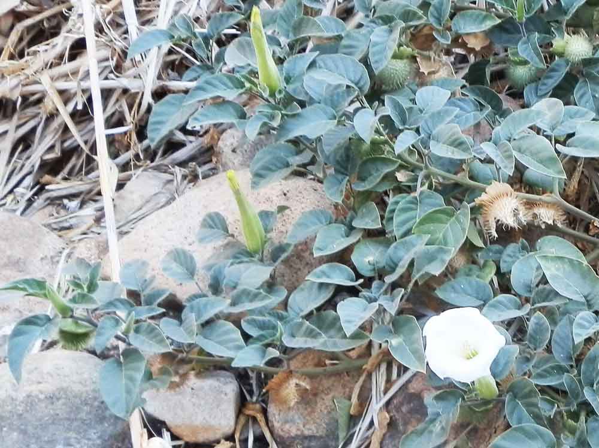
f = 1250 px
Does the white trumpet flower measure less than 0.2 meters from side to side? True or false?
true
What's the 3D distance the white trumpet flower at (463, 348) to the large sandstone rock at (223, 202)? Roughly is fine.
approximately 0.4 meters
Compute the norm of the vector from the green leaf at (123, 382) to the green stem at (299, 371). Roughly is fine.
approximately 0.2 meters
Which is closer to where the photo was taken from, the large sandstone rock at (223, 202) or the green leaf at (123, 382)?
the green leaf
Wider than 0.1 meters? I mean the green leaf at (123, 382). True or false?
false
